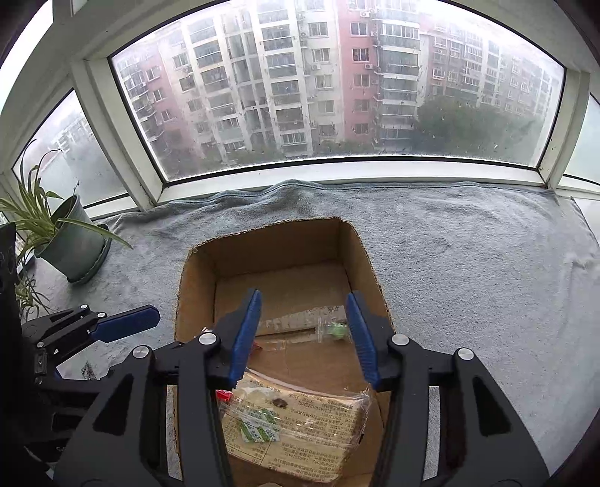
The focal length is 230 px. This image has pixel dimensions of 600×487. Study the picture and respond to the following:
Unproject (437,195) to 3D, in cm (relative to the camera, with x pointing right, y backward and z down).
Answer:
(21.9, -32.3, -6.6)

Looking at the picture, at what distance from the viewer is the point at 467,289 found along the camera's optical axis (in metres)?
0.219

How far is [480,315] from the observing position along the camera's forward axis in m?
0.195

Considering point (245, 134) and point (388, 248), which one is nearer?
point (388, 248)

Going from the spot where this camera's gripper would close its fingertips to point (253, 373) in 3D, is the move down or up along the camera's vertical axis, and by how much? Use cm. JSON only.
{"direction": "down", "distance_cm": 7.7}

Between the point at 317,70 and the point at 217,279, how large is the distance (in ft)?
0.999

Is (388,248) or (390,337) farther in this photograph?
(388,248)

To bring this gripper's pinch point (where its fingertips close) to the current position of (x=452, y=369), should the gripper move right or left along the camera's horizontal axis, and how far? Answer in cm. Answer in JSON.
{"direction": "right", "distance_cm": 5.1}

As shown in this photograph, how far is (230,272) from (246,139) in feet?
0.702

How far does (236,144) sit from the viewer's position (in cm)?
34.7

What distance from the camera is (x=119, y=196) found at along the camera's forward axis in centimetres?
41.0

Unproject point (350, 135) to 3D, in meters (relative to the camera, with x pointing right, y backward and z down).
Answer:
(0.077, -0.335, -0.160)

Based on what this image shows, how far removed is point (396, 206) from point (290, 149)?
0.189 m

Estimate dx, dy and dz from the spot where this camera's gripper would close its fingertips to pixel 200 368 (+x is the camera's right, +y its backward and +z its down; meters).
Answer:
(-0.034, 0.069, 0.006)

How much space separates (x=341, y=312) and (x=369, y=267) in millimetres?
65

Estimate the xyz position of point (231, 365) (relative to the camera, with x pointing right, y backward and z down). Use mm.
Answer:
(-23, -66, 43)

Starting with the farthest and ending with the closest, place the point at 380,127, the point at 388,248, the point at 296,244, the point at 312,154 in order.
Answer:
1. the point at 312,154
2. the point at 380,127
3. the point at 388,248
4. the point at 296,244

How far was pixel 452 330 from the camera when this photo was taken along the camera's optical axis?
0.194m

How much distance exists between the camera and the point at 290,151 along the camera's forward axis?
36.0cm

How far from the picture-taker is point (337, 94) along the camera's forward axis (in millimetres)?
284

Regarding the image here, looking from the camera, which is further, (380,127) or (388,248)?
(380,127)

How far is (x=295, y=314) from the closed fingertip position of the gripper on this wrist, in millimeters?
109

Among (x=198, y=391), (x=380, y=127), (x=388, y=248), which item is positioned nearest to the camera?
(x=198, y=391)

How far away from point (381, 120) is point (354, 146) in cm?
6.4

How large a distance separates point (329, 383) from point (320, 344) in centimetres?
4.1

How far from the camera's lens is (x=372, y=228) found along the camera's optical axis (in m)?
0.297

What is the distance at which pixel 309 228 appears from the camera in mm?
236
